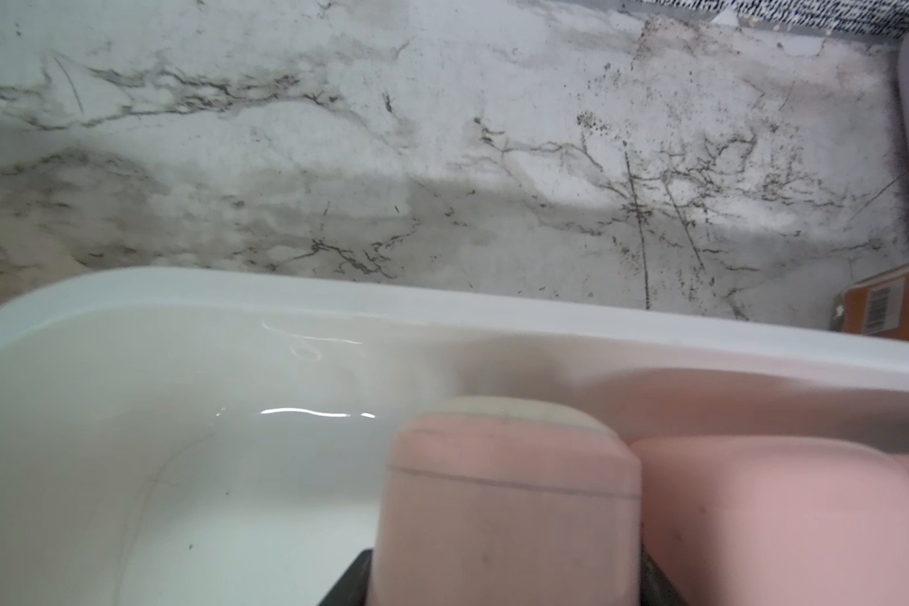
Report the distance the white tray near (151,514) lies ahead of the fingertips along the gripper's heading. Roughly is fine.
3 centimeters
You're trying to reach the white tray near (151,514). Move left or right?
A) left B) right
A) left
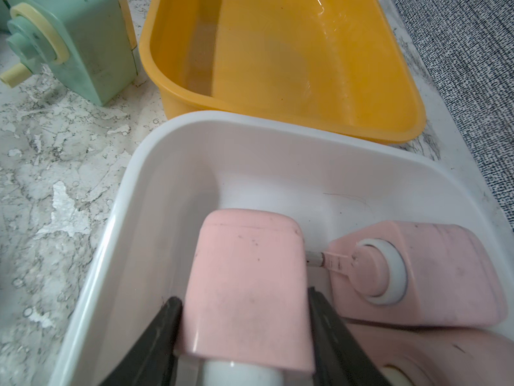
Report the distance the white tray near (216,160) lies ahead of the fingertips along the gripper's heading.
A) 10 centimeters B) 22 centimeters
A) 10 centimeters
You're trying to reach the white tray near (216,160). Move left or right?
A) left B) right
A) left
